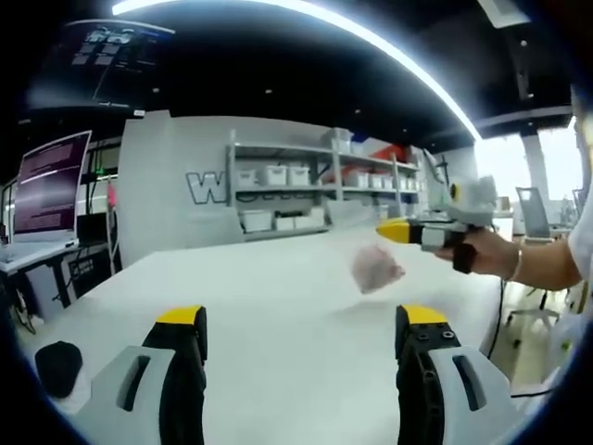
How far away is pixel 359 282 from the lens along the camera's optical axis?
0.26 meters

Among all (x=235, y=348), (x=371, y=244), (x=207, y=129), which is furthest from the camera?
(x=207, y=129)

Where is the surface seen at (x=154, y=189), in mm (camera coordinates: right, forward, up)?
(-2014, 2143, 450)

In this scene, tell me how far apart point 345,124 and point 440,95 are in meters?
2.02

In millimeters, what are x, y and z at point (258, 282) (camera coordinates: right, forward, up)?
(-98, 438, -141)

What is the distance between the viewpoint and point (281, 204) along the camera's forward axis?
3.11 meters

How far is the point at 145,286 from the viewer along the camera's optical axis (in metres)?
0.36

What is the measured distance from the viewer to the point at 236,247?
40.62 inches

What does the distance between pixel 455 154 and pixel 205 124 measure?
5.80 meters

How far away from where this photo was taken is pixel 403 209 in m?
3.72

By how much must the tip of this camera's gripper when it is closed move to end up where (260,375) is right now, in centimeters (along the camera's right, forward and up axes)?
(-3.4, 1.6, -9.5)

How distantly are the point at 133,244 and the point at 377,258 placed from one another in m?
2.90

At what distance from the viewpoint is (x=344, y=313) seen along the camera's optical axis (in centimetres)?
26.0

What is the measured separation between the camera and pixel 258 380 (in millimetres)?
134

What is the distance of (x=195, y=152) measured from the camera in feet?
8.11

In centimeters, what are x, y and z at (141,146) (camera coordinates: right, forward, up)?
(-224.4, 194.4, 106.3)

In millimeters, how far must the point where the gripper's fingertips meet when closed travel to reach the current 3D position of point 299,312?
176

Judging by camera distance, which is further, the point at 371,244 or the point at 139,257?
the point at 139,257

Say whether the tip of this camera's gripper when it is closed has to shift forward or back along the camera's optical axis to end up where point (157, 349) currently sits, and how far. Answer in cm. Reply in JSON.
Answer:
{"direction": "back", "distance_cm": 7.1}

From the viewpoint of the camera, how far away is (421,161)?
4218mm

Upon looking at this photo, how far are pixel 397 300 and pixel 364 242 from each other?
11.8 centimetres

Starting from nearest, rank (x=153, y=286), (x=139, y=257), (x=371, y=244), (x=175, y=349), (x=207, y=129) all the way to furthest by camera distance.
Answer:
(x=175, y=349) < (x=371, y=244) < (x=153, y=286) < (x=139, y=257) < (x=207, y=129)

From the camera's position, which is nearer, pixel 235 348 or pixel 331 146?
pixel 235 348

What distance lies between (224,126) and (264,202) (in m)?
1.40

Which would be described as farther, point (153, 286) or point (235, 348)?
point (153, 286)

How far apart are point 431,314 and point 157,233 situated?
114.59 inches

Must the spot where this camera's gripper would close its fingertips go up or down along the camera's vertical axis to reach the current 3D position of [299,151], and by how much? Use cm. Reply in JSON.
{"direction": "up", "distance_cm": 107.4}
